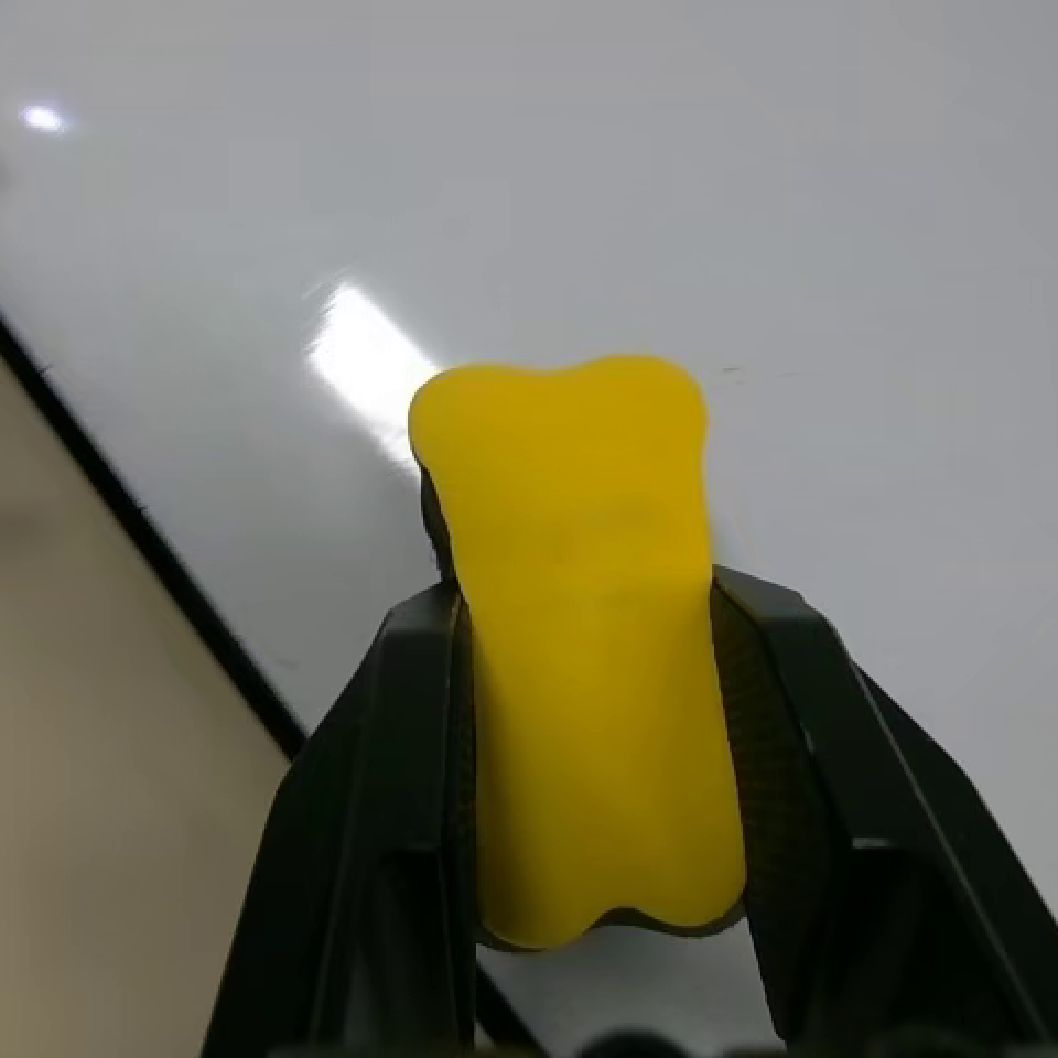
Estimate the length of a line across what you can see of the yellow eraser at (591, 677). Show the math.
Actual span ≈ 6.1 cm
Opposite edges: (550, 371), (622, 908)
Apparent span = √((622 - 550)² + (908 - 371)²) = 542 px
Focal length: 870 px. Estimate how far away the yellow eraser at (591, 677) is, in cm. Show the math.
Depth = focal length · actual span / apparent span = 870 · 6.1 / 542 = 9.8 cm
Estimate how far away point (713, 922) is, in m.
0.09
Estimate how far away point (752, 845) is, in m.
0.08
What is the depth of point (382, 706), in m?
0.07
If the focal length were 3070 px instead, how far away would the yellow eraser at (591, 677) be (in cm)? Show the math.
Depth = focal length · actual span / apparent span = 3070 · 6.1 / 542 = 34.6 cm
